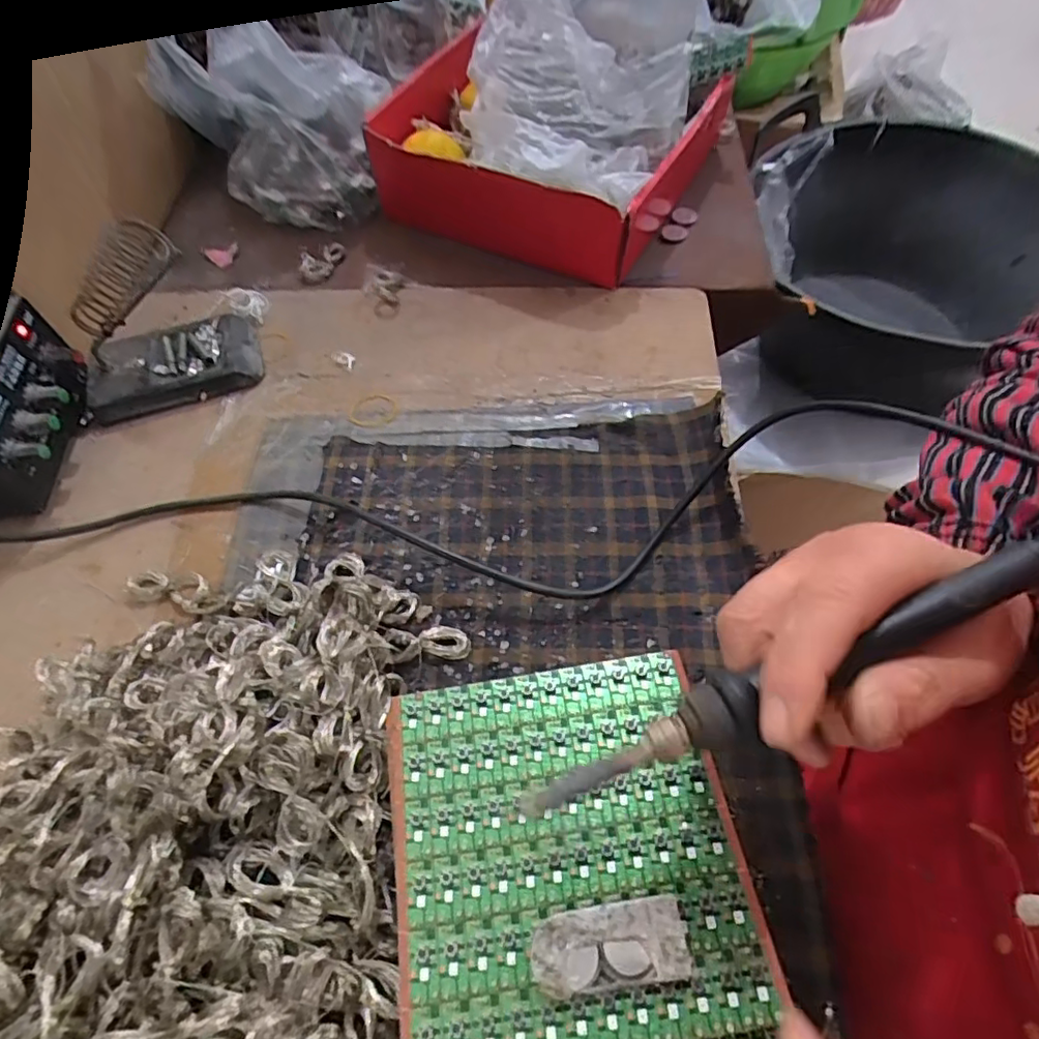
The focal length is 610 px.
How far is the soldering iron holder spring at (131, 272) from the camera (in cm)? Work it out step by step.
Edge pixels: (153, 225), (80, 330)
Actual span ≈ 7.5 cm
Span in the image = √((153 - 80)² + (330 - 225)²) = 128 px
Distance from the camera = focal length · actual span / span in the image = 610 · 7.5 / 128 = 35.7 cm
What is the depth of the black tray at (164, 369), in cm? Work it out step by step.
Edge pixels: (87, 389), (261, 347)
Actual span ≈ 12.0 cm
Span in the image = √((261 - 87)² + (389 - 347)²) = 179 px
Distance from the camera = focal length · actual span / span in the image = 610 · 12.0 / 179 = 40.9 cm
